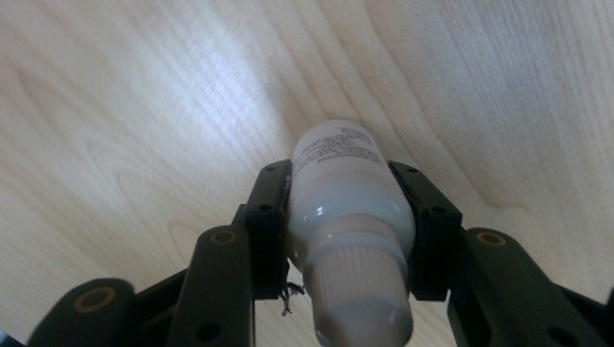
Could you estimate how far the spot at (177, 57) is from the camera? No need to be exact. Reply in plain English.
That's 4 inches.
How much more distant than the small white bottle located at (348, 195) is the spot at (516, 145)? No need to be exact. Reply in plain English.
By about 2 inches.
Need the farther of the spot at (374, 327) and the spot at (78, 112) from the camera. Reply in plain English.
That would be the spot at (78, 112).
